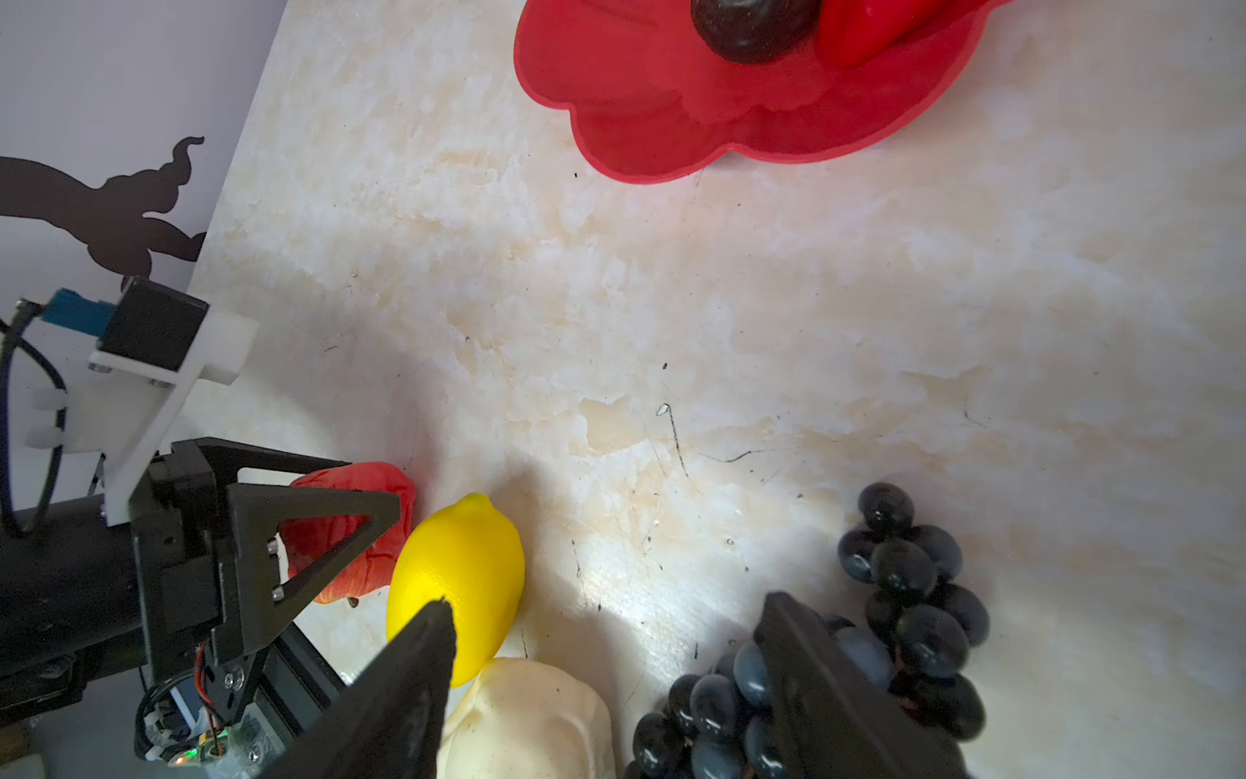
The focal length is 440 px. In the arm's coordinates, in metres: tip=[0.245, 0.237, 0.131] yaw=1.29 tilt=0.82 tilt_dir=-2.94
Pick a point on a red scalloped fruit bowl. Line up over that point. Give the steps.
Red scalloped fruit bowl: pixel (668, 106)
Spot straight below the gripper: (727, 555)
Gap right in the image ≈ -0.014 m
Gap up in the image ≈ 0.220 m
Image right, in the arm's axes = (cos(yaw), sin(yaw)) = (cos(1.29), sin(1.29)) = (0.277, 0.961)
Image up, in the arm's axes = (-sin(yaw), cos(yaw)) = (-0.961, 0.277)
Move = gap right × image right + gap up × image up = -0.014 × (0.277, 0.961) + 0.220 × (-0.961, 0.277) = (-0.215, 0.047) m
Target = tip + move = (0.245, 0.237) + (-0.215, 0.047) = (0.030, 0.284) m
Distance to move = √((-0.215)² + 0.047²) = 0.220 m
Lined up before the move (within 0.02 m)? 0.220 ≥ 0.02, so no
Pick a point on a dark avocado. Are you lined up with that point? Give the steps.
Dark avocado: pixel (750, 30)
Spot straight below the gripper: (727, 555)
Gap right in the image ≈ 0.033 m
Gap up in the image ≈ 0.215 m
Image right, in the arm's axes = (cos(yaw), sin(yaw)) = (cos(1.29), sin(1.29)) = (0.277, 0.961)
Image up, in the arm's axes = (-sin(yaw), cos(yaw)) = (-0.961, 0.277)
Move = gap right × image right + gap up × image up = 0.033 × (0.277, 0.961) + 0.215 × (-0.961, 0.277) = (-0.197, 0.091) m
Target = tip + move = (0.245, 0.237) + (-0.197, 0.091) = (0.048, 0.328) m
Distance to move = √((-0.197)² + 0.091²) = 0.217 m
Lined up (within 0.02 m)? 0.217 ≥ 0.02, so no
